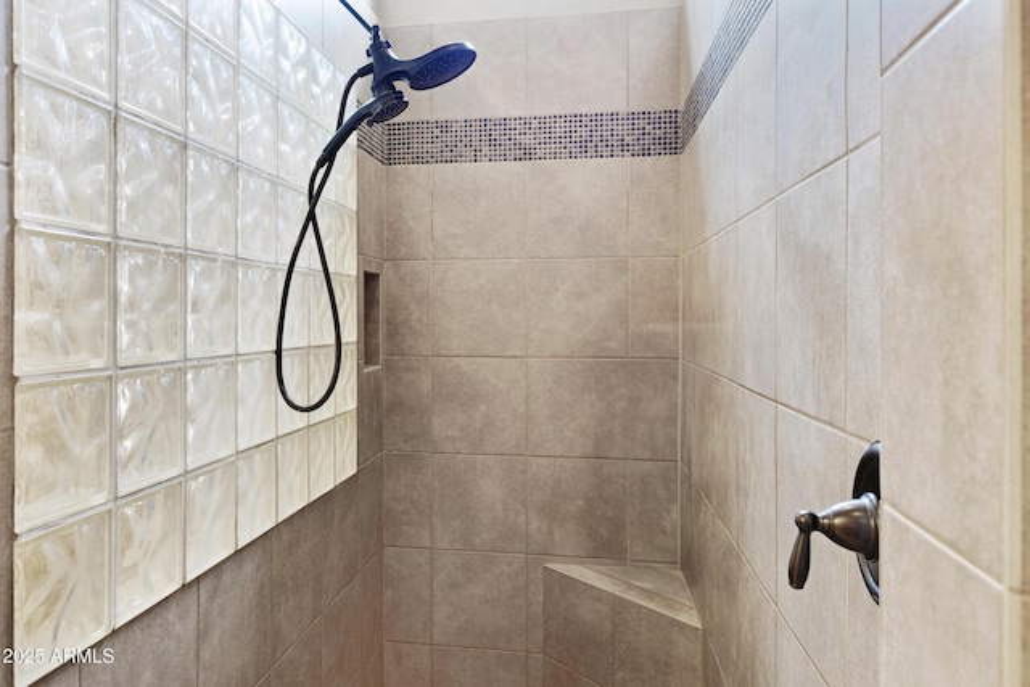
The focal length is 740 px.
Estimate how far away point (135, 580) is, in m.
0.99
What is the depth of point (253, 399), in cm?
128.7
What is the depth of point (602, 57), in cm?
196.2
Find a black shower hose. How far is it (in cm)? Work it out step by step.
Location: (327, 275)
Edges: (298, 411), (359, 69)
Span in the image = √((359 − 298)² + (411 − 69)²) = 347 px
Physical span ≈ 67.9 cm
Depth = focal length × physical span / span in the image = 740 × 67.9 / 347 = 144.8 cm
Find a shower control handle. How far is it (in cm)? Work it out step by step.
Location: (836, 530)
Edges: (787, 571), (877, 504)
Span in the image = √((877 − 787)² + (571 − 504)²) = 112 px
Physical span ≈ 10.0 cm
Depth = focal length × physical span / span in the image = 740 × 10.0 / 112 = 66.1 cm
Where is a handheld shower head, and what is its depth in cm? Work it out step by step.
Location: (417, 66)
Edges: (372, 66), (475, 60)
Span in the image = √((475 − 372)² + (66 − 60)²) = 103 px
Physical span ≈ 18.1 cm
Depth = focal length × physical span / span in the image = 740 × 18.1 / 103 = 130.0 cm
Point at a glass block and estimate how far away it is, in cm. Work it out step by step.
Location: (61, 158)
Edges: (20, 69), (82, 229)
Span in the image = √((82 − 20)² + (229 − 69)²) = 172 px
Physical span ≈ 20.3 cm
Depth = focal length × physical span / span in the image = 740 × 20.3 / 172 = 87.3 cm
